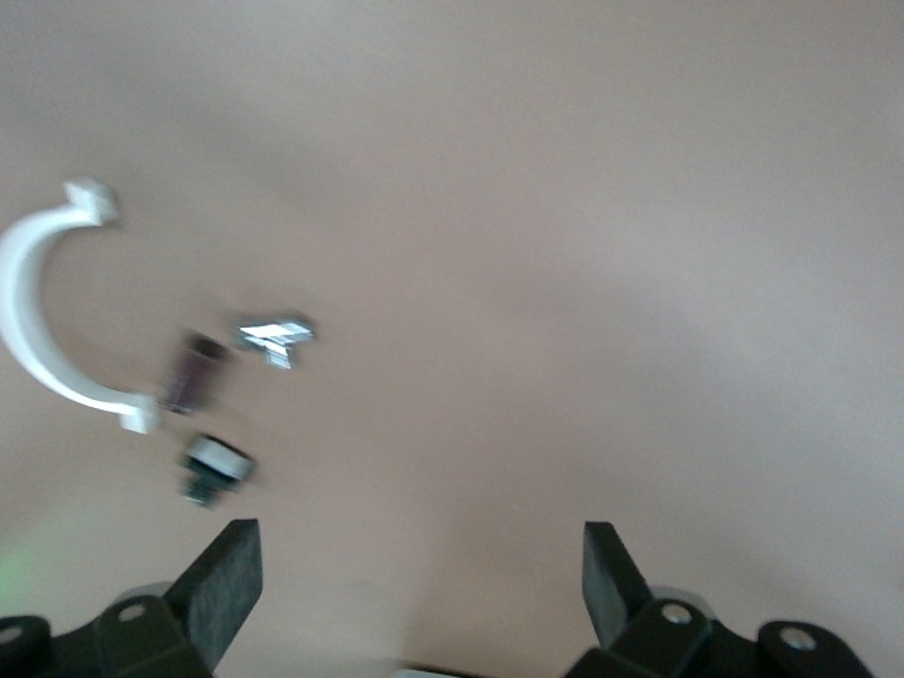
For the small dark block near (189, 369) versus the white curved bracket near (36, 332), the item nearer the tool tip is the small dark block.
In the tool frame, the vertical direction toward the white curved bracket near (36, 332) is up.
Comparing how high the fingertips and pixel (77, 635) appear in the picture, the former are higher.
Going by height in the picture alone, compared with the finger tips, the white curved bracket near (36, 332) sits higher.
